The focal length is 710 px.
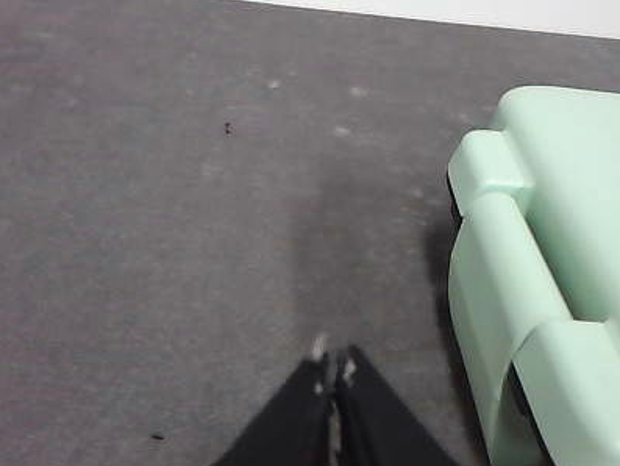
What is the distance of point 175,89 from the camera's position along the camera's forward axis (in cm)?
49.3

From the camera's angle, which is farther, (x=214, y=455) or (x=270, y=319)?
(x=270, y=319)

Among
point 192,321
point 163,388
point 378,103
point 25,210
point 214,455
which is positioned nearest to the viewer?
point 214,455

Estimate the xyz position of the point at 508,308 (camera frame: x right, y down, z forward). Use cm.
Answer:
(6.5, 2.5, 23.2)

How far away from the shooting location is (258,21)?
63.4cm

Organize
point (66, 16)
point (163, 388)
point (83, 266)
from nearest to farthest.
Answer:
point (163, 388) < point (83, 266) < point (66, 16)

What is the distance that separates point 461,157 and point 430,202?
103mm

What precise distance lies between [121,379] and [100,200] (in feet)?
0.408

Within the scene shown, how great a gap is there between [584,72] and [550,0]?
0.395ft

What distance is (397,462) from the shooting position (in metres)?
0.083

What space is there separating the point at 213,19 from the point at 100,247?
347 mm

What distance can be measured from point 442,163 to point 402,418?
1.200ft

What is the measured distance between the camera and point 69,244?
33.9cm

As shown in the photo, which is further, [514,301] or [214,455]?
[214,455]

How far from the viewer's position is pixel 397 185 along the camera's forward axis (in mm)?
417

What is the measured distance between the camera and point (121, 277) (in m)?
0.323

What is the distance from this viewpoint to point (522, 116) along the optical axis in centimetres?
31.1

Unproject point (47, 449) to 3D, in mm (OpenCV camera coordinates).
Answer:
(-88, 73, 248)

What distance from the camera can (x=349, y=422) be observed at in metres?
0.101

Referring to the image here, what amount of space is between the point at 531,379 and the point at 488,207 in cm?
8.2

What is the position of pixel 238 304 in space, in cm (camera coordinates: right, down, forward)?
(-3.2, 3.1, 31.8)

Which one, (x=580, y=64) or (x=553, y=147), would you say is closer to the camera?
(x=553, y=147)

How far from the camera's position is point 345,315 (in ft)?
1.044
